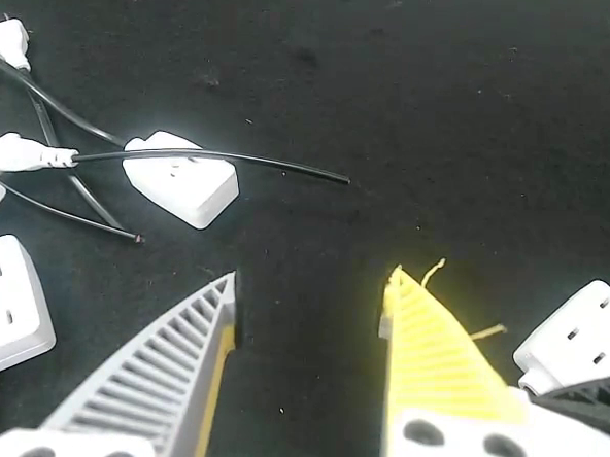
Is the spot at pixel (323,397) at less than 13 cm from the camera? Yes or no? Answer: No
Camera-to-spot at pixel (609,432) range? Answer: It's about 9.2 cm away.
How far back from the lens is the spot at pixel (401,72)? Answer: It's 28.9 cm away.
